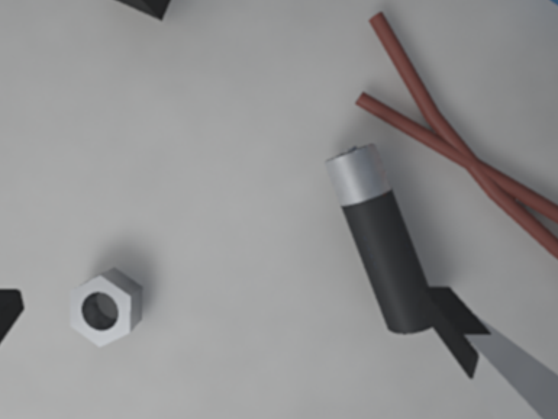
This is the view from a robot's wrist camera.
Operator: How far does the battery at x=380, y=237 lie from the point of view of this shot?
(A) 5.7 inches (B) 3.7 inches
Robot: A
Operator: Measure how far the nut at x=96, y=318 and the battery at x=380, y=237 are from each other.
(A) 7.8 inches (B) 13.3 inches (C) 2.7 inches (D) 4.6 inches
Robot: D
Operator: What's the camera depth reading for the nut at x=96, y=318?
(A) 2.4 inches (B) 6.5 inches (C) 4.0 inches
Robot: B
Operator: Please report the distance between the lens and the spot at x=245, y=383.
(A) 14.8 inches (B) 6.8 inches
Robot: B
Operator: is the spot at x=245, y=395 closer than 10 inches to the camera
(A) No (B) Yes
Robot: B
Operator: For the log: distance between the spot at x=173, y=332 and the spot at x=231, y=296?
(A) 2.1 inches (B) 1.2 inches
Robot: B
